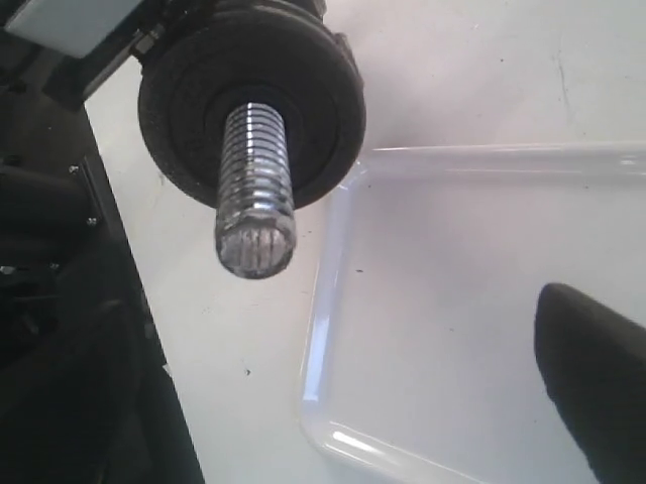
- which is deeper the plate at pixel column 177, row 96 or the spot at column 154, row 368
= spot at column 154, row 368
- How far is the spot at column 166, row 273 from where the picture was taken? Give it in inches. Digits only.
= 17.5
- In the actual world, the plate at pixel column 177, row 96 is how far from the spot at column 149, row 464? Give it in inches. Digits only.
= 13.2
